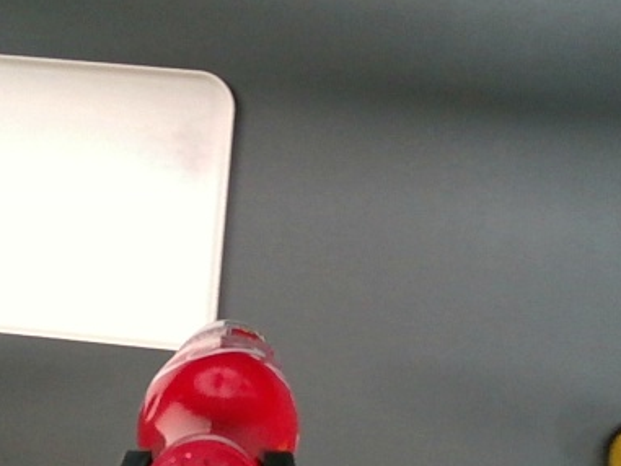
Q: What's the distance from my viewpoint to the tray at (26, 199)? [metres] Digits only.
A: 0.586
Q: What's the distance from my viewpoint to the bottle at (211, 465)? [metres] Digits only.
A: 0.120
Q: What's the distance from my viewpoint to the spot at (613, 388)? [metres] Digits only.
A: 0.639
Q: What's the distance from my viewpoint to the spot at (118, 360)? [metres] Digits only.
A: 0.599
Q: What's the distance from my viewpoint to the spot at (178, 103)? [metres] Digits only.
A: 0.593
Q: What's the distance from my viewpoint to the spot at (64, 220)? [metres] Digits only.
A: 0.589
